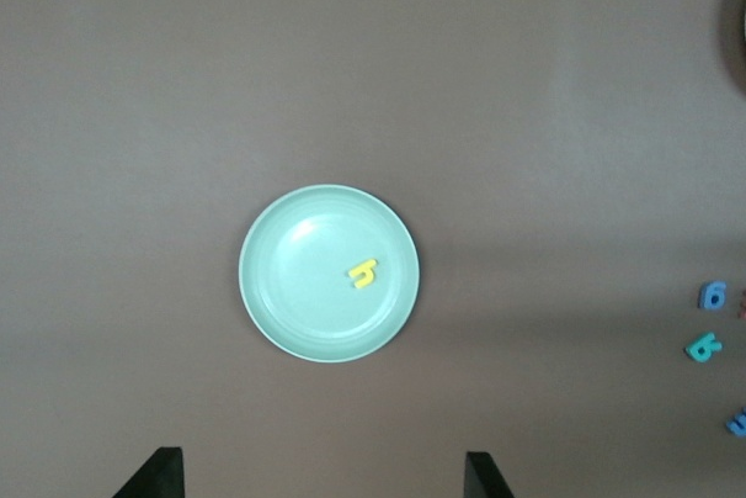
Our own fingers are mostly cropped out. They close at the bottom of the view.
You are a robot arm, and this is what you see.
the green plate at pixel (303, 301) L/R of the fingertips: left
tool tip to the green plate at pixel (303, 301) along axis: 0.397 metres
